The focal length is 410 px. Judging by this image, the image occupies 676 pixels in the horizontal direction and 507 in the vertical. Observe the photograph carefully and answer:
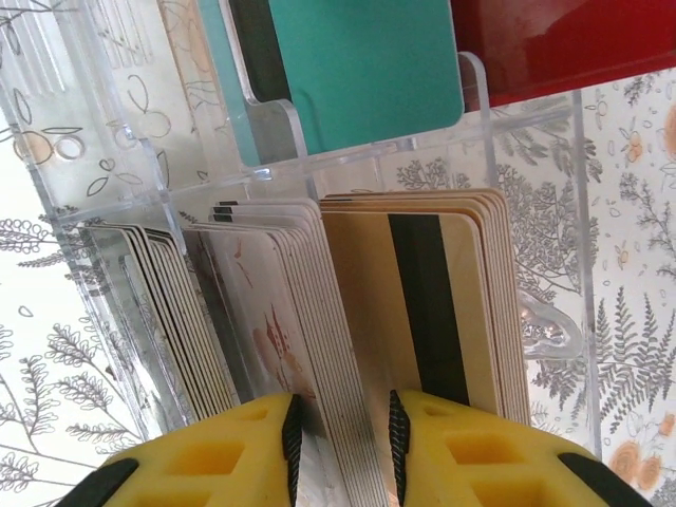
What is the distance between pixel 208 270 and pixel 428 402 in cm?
6.7

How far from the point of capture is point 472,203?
7.6 cm

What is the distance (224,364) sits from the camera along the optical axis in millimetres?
109

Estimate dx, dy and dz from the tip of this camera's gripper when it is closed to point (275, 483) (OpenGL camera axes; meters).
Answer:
(-0.012, -0.001, 0.027)

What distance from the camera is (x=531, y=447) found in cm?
6.4

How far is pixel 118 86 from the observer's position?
0.126 meters

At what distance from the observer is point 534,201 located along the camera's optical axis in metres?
0.214

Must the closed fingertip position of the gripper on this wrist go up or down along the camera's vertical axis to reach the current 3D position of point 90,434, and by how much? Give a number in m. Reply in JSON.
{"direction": "down", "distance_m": 0.025}

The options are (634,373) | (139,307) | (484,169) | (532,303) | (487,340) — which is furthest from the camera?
(634,373)

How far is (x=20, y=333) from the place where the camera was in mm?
124

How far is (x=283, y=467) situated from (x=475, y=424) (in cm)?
3.5

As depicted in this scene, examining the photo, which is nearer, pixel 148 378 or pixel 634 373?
pixel 148 378

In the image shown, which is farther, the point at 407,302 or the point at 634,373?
the point at 634,373

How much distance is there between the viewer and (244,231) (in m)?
0.090

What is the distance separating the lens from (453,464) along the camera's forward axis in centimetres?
6.1

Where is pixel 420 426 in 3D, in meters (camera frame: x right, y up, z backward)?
(0.014, -0.030, -0.072)

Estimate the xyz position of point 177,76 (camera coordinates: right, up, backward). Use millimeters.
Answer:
(-53, 57, -132)

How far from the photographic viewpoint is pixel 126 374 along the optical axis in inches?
5.48

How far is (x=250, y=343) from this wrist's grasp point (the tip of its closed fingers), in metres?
0.030

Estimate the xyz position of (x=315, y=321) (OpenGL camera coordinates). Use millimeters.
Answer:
(-5, -14, -84)

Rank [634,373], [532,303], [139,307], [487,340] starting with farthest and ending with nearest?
[634,373], [532,303], [139,307], [487,340]

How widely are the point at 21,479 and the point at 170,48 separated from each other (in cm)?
14.5

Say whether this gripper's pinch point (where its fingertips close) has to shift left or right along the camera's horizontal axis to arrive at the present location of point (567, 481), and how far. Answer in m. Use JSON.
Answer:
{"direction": "right", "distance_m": 0.030}

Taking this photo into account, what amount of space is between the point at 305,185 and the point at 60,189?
78 mm

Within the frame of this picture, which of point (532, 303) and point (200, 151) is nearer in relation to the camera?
point (200, 151)

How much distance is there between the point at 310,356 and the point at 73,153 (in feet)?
0.323

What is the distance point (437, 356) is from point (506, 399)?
0.016 m
